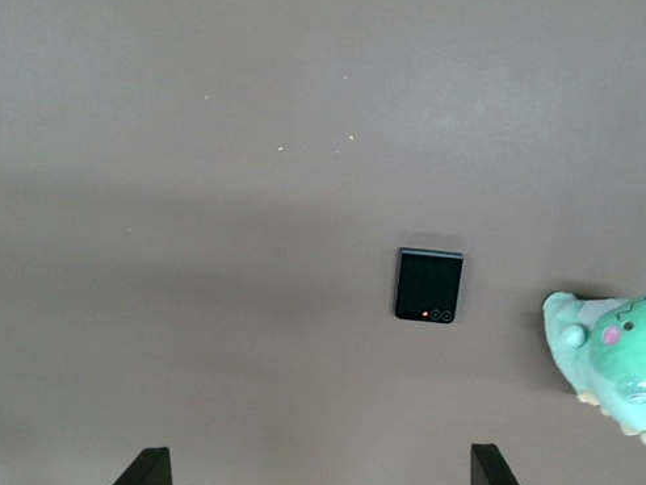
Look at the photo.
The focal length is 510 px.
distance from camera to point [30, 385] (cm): 67
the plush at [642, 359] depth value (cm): 41
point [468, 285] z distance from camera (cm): 58
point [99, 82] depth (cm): 59
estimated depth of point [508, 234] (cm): 57
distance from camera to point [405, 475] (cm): 64
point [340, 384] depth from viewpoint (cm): 62
